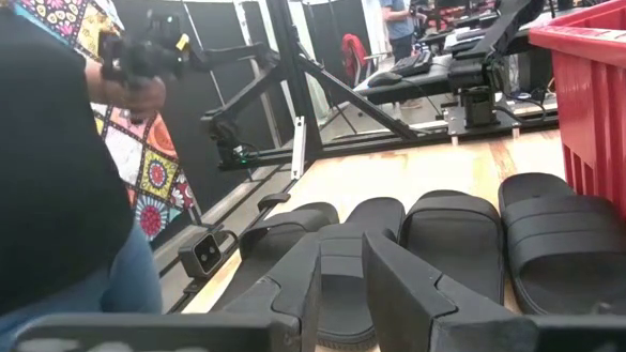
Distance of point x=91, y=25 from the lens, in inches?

80.1 in

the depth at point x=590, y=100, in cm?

33.0 cm

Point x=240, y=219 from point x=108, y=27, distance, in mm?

1617 mm

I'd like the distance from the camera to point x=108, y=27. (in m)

2.136 m

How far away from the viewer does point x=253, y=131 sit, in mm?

3439 mm

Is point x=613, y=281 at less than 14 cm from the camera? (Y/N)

N

